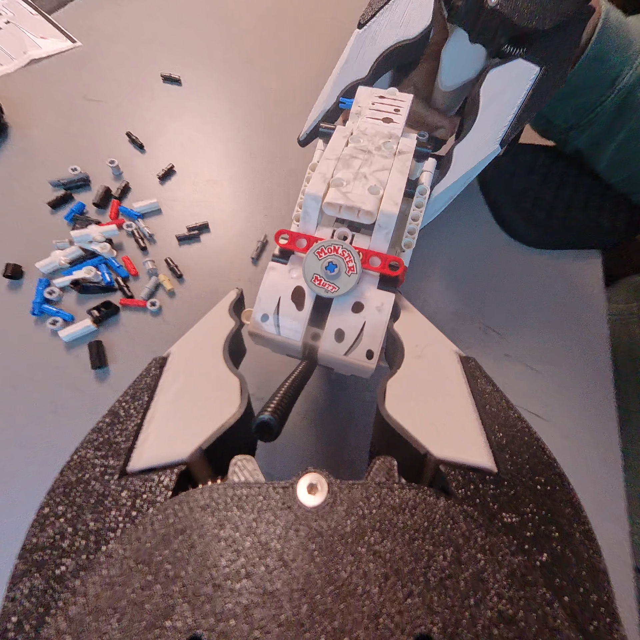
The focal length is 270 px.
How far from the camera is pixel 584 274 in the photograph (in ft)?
0.882

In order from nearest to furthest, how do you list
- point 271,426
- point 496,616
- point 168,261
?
1. point 496,616
2. point 271,426
3. point 168,261

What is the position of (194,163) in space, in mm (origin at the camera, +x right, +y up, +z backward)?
(-103, 129, -220)

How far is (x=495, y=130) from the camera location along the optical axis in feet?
0.490

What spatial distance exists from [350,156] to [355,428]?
0.156 metres

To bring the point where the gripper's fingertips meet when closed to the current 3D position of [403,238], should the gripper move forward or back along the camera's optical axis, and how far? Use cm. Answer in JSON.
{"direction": "back", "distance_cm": 2.4}

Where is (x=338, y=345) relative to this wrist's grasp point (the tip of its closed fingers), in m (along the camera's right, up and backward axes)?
(0.008, -0.025, 0.043)

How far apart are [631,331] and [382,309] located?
278mm

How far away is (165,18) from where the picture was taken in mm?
272

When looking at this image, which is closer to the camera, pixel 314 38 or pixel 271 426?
pixel 271 426

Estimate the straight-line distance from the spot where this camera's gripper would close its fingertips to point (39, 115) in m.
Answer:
0.263

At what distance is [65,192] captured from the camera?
0.184 m

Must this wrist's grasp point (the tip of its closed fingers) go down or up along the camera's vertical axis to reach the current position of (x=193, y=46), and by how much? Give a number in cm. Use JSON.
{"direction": "up", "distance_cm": 25.8}

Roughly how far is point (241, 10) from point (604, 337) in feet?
1.666

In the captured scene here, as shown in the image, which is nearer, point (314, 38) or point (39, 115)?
point (39, 115)

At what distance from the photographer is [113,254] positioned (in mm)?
179

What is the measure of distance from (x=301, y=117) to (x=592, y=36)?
0.240 metres

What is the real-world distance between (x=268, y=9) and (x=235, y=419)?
0.458 m

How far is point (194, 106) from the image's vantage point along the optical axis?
0.241 metres

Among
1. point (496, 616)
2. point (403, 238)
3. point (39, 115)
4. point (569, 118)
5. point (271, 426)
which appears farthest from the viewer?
point (569, 118)

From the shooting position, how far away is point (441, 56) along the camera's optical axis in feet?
0.553

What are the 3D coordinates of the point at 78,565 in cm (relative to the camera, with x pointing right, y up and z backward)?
(-4.1, -4.2, -4.6)

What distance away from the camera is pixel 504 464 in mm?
61

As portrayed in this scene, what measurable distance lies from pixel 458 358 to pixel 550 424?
0.186 m

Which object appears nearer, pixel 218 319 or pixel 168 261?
pixel 218 319

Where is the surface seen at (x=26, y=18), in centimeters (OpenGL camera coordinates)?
(-24.9, 25.6, -22.8)

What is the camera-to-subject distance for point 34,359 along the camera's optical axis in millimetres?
152
